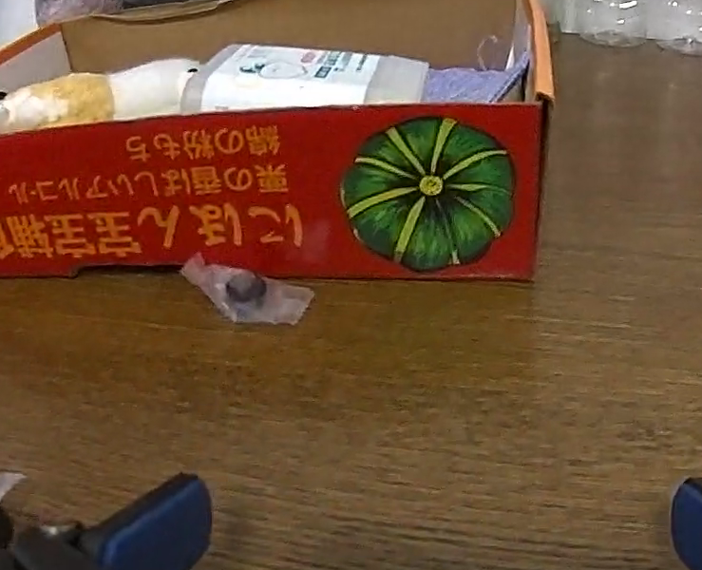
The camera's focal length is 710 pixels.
whats closer to the camera the spot at pixel (562, 216) or the spot at pixel (313, 380)
(A) the spot at pixel (562, 216) (B) the spot at pixel (313, 380)
B
What distance separates the spot at pixel (557, 210) from the camera?
(A) 0.200 metres (B) 0.295 metres
B
State how much farther from the camera the spot at pixel (50, 351) is than the spot at pixel (461, 490).
(A) 0.275 metres (B) 0.140 metres (C) 0.071 metres
C
